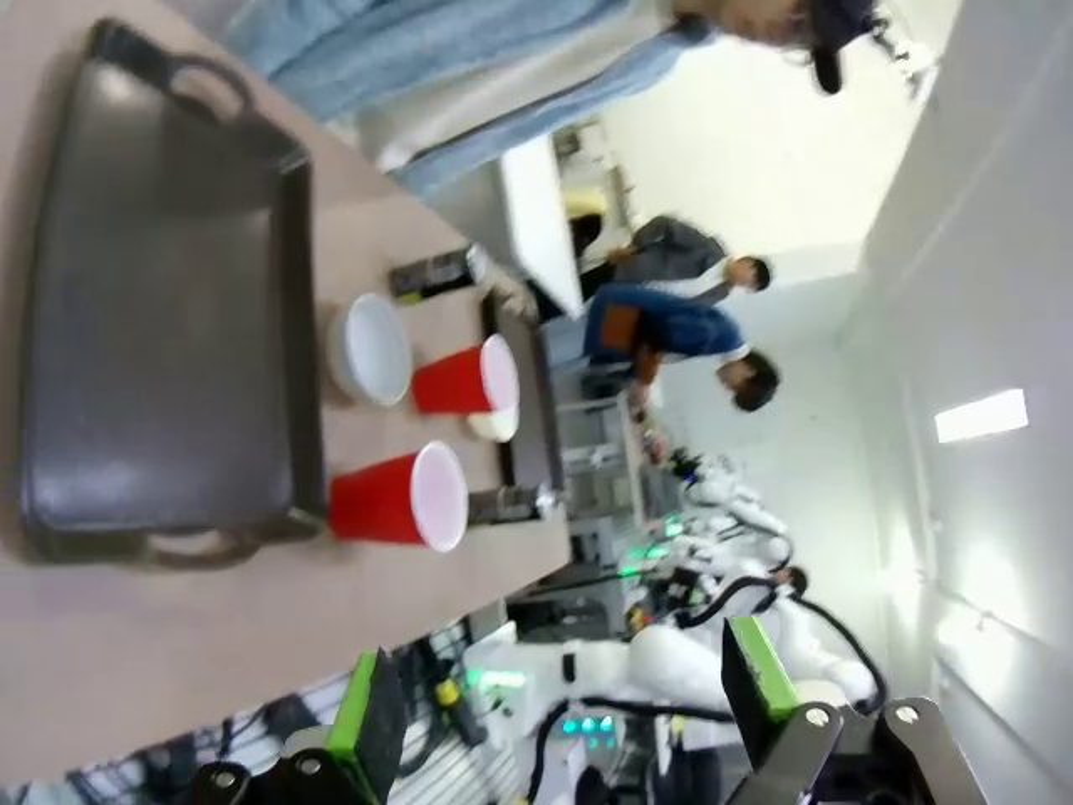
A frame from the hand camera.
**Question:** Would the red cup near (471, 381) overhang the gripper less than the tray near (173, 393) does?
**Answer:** yes

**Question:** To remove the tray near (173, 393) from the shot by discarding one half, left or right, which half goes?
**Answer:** left

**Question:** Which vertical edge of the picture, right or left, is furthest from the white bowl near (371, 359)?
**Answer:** right

